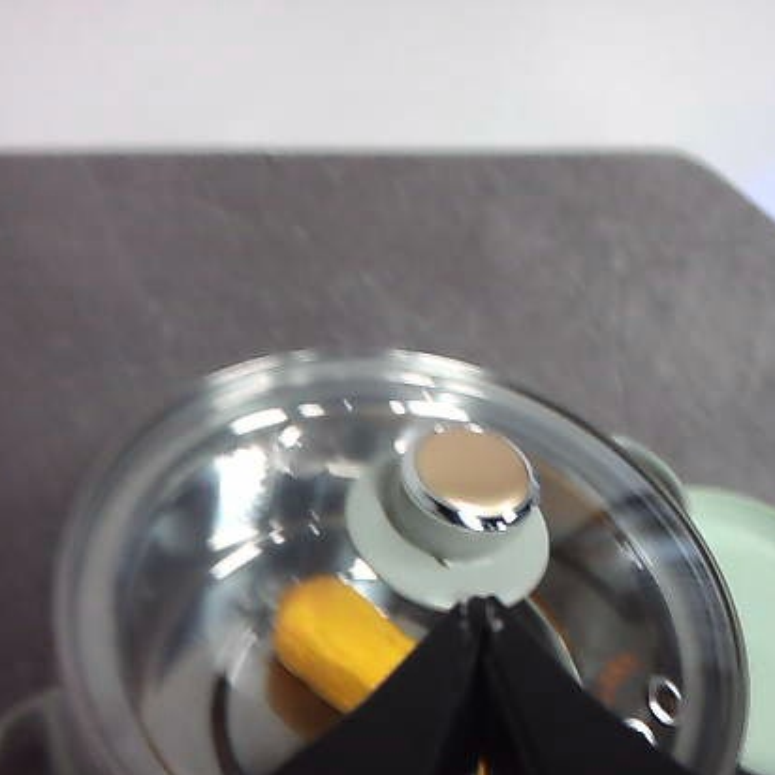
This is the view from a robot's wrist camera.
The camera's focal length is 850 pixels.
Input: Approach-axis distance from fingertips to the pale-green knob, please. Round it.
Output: 13 cm.
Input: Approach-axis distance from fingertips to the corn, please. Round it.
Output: 15 cm.
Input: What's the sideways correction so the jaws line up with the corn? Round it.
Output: Left by 5 cm.
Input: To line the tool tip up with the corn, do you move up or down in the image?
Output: Down.
